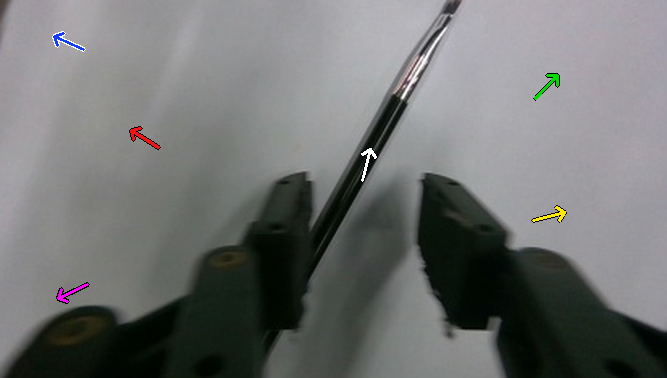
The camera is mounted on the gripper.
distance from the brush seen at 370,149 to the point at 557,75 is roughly 0.067 meters
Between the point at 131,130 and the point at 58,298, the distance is 0.061 meters.
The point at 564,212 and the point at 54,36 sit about 0.175 meters from each other.
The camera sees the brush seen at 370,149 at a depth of 0.114 meters.
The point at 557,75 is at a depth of 0.115 meters.
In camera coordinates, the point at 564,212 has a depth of 0.120 meters.
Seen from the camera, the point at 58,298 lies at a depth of 0.114 meters.
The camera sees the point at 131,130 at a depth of 0.111 meters.
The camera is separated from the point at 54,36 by 0.107 meters.
